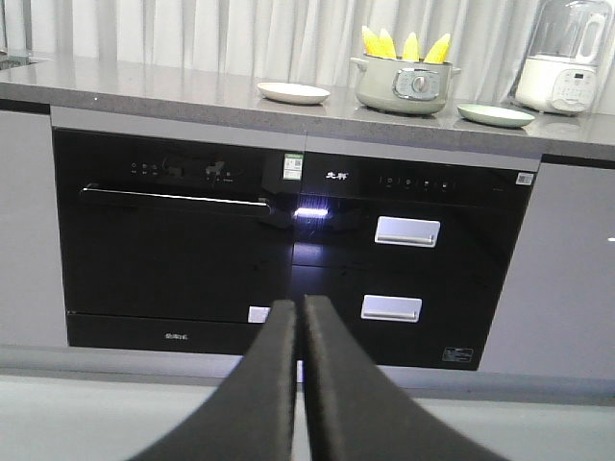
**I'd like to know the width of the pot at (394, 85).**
About 12.3 cm.

